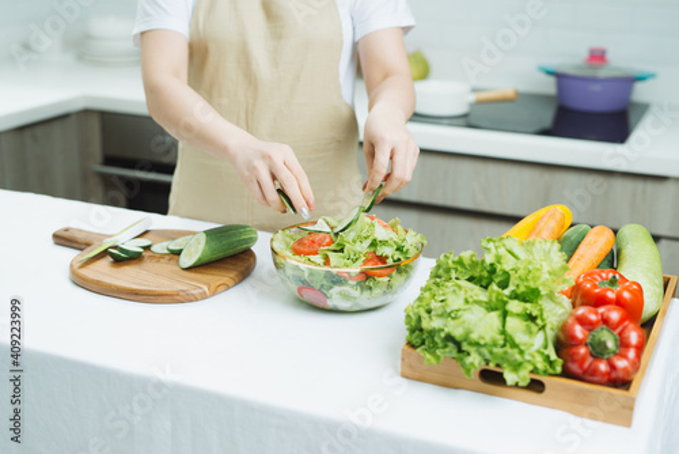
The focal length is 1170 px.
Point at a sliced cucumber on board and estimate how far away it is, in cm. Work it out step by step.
Location: (216, 245)
Endpoints: (179, 257), (255, 230)
Size in pixels = √((255 − 179)² + (257 − 230)²) = 81 px
Real size ≈ 12.2 cm
Distance = focal length × real size ÷ size in pixels = 1170 × 12.2 ÷ 81 = 176.2 cm
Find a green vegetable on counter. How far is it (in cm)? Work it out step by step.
Location: (494, 309)
Endpoints: (408, 335), (572, 283)
Size in pixels = √((572 − 408)² + (335 − 283)²) = 172 px
Real size ≈ 21.5 cm
Distance = focal length × real size ÷ size in pixels = 1170 × 21.5 ÷ 172 = 146.2 cm
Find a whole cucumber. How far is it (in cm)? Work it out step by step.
Location: (641, 265)
Endpoints: (629, 224), (656, 313)
Size in pixels = √((656 − 629)² + (313 − 224)²) = 93 px
Real size ≈ 13.6 cm
Distance = focal length × real size ÷ size in pixels = 1170 × 13.6 ÷ 93 = 171.1 cm
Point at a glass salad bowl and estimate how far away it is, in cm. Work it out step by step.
Location: (341, 280)
Endpoints: (277, 272), (406, 287)
Size in pixels = √((406 − 277)² + (287 − 272)²) = 130 px
Real size ≈ 18.0 cm
Distance = focal length × real size ÷ size in pixels = 1170 × 18.0 ÷ 130 = 162.0 cm
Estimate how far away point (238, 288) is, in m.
1.75
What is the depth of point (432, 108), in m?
2.79
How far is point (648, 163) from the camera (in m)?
2.45
